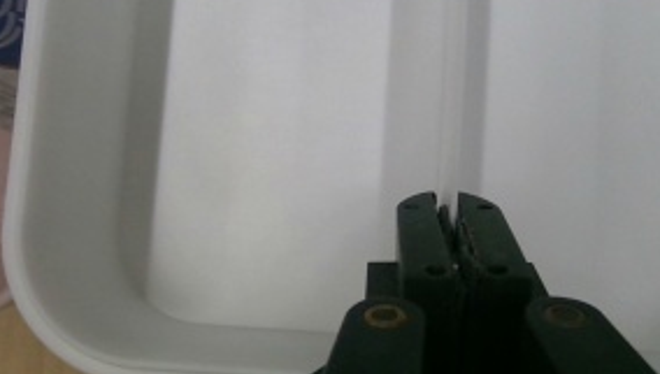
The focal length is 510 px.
1. What's the camera depth reading for pixel (x=303, y=147)?
18.4 cm.
2. Judging by depth only, is pixel (x=503, y=314) nearer to the viewer than pixel (x=12, y=26)?
Yes.
3. Estimate the camera's range to pixel (x=442, y=305).
7.6 cm.
4. Of the two, pixel (x=3, y=166) and pixel (x=577, y=335), which one is farther back?
Pixel (x=3, y=166).
5. Quick one: depth of pixel (x=3, y=135)?
27.9 cm.
